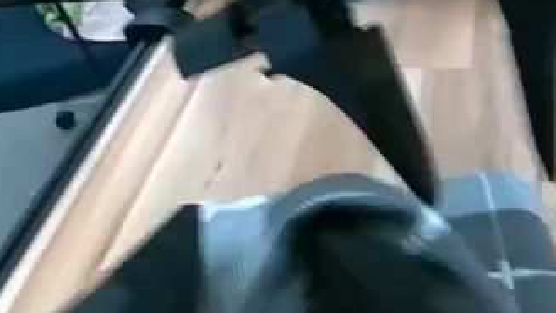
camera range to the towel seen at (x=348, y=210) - 10.5 cm
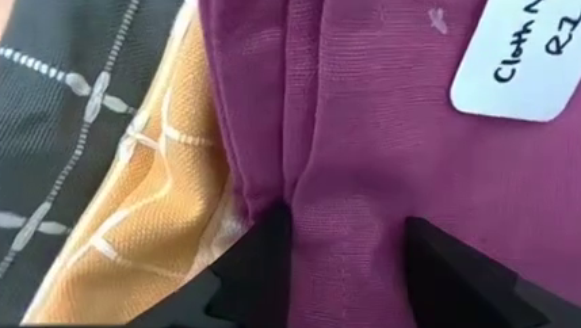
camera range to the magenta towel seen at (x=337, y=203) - 10.4 cm
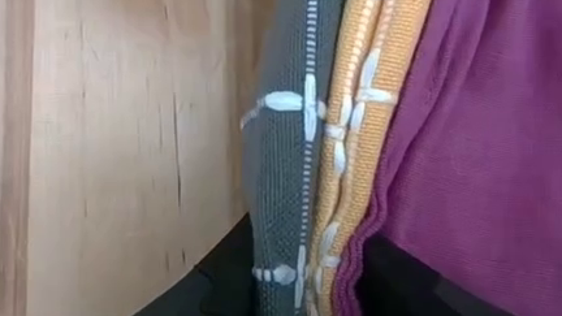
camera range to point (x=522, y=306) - 13.2 cm
